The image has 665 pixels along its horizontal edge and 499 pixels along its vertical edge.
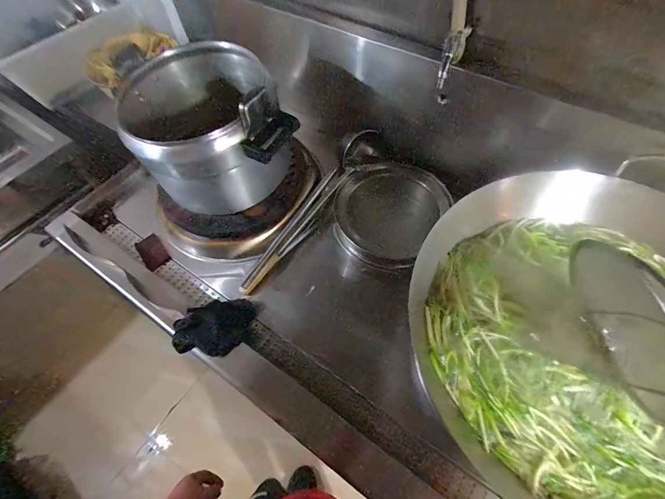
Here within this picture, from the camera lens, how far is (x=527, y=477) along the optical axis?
1.480 feet

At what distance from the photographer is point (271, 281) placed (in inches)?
32.37

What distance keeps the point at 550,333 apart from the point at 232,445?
1.354 metres

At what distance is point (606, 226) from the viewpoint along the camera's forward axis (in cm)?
65.3

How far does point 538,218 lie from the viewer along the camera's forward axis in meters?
0.667

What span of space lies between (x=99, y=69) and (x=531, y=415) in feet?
5.582

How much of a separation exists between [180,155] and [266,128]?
0.197 metres

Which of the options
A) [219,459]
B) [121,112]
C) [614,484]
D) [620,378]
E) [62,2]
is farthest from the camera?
[62,2]

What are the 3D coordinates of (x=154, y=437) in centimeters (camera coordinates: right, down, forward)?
(-68.5, 72.0, 124.2)

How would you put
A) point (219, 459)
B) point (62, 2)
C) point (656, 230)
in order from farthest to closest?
point (62, 2)
point (219, 459)
point (656, 230)

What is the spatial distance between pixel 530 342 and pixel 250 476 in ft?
4.386

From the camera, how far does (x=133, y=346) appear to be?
165.3 centimetres

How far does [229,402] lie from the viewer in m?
1.406

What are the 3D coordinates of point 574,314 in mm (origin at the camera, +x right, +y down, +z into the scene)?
(409, 110, 546)

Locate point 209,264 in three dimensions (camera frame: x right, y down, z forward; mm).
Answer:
(-320, 39, 844)

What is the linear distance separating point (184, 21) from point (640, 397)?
70.40 inches

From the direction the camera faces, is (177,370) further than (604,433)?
Yes

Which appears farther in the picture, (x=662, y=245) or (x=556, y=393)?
(x=662, y=245)

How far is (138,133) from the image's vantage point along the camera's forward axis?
0.787 metres

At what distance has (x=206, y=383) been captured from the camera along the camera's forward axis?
53.66 inches

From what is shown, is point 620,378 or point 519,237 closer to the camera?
point 620,378

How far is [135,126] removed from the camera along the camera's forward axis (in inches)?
30.51

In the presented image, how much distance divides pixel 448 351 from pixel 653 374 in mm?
291
